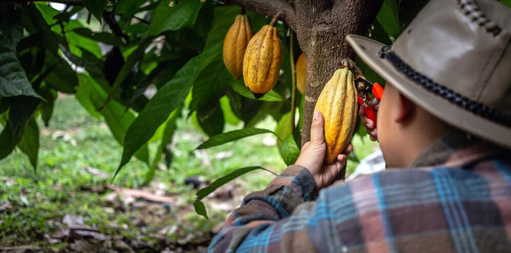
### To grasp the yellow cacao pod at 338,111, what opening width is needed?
0.2 feet.

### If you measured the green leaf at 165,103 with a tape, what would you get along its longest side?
1.0 feet.

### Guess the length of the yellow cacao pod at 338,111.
0.5 feet.

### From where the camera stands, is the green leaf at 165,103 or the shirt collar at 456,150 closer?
The shirt collar.

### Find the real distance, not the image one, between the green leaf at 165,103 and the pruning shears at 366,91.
1.3 feet.

